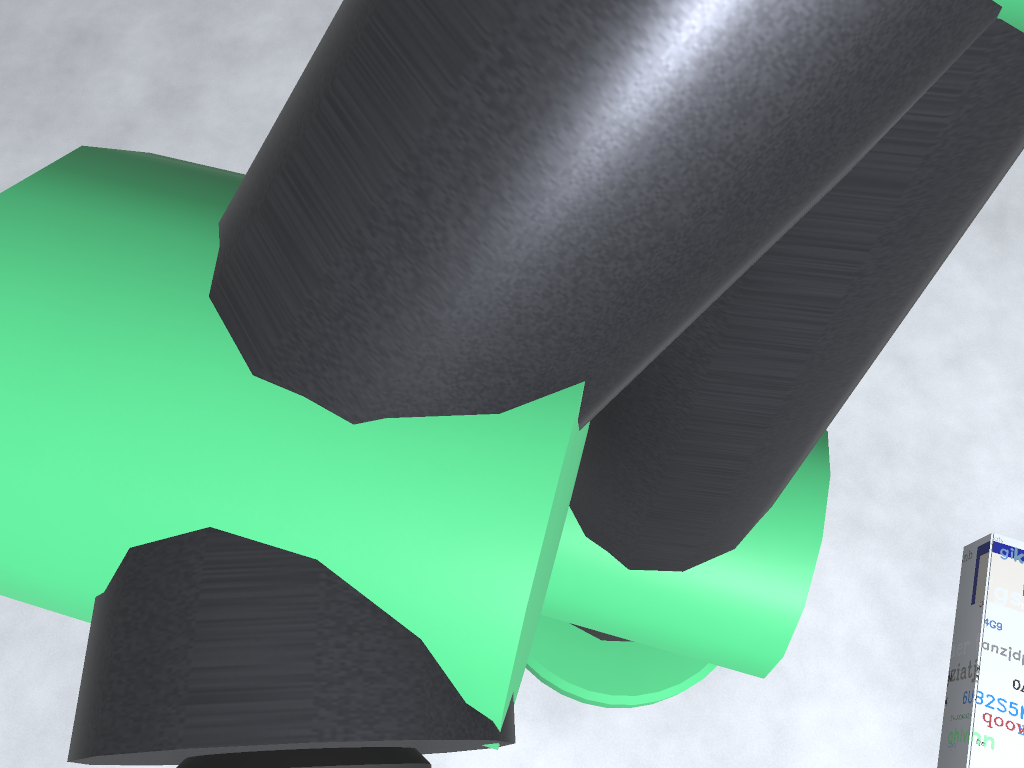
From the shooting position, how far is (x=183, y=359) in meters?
0.143

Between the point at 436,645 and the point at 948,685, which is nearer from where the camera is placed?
the point at 436,645

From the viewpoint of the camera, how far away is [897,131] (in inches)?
5.07

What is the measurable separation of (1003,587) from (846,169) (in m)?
0.397

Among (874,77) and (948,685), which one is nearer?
(874,77)

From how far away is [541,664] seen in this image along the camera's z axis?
42.2 cm

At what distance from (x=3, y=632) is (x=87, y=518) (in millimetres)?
400

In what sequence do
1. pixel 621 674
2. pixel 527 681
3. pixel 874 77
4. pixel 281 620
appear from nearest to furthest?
1. pixel 874 77
2. pixel 281 620
3. pixel 621 674
4. pixel 527 681

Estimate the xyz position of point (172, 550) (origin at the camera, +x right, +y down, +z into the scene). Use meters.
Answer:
(-0.060, 0.029, 0.144)

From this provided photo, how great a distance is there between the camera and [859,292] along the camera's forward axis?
16.4cm

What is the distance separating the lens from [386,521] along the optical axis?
0.452 ft

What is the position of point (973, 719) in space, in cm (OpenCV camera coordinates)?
(23.1, 16.8, 41.2)

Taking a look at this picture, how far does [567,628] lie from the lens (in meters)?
0.430

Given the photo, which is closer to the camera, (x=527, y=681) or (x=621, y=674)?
(x=621, y=674)

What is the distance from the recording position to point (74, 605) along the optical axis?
16.9cm

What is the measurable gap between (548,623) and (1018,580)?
25.2 cm

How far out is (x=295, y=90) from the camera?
0.467 feet

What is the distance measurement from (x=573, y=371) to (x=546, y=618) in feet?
1.053

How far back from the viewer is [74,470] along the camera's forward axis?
0.477ft

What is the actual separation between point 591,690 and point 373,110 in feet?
1.182

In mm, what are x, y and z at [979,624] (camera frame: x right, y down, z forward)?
(246, 127, 433)

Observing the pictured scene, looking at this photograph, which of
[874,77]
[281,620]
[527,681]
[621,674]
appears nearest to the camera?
[874,77]

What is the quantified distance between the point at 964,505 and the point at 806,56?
0.467 m
